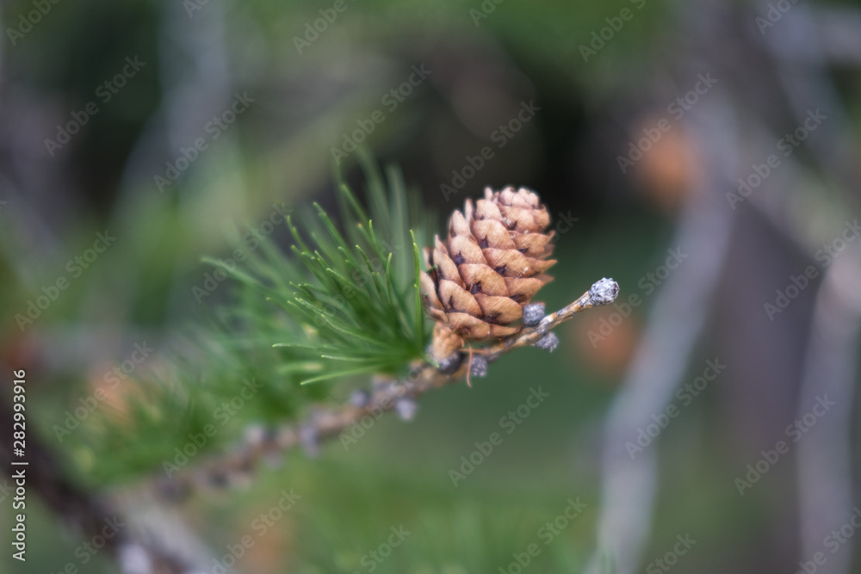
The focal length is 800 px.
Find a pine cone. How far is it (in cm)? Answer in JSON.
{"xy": [486, 268], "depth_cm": 12.0}
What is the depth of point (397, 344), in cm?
13.2
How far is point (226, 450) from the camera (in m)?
0.168
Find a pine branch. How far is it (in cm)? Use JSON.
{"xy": [365, 403], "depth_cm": 14.3}
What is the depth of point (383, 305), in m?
0.131
